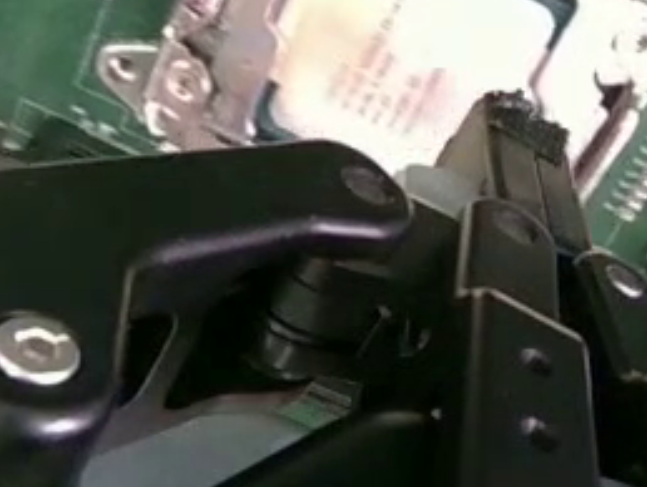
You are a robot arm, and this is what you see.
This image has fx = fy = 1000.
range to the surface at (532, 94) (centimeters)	17
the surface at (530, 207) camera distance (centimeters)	13
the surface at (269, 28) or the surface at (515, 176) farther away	surface at (269, 28)
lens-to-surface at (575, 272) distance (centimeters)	12
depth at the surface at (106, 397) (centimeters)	7
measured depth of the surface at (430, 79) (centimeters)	18
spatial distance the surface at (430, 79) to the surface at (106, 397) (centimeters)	11
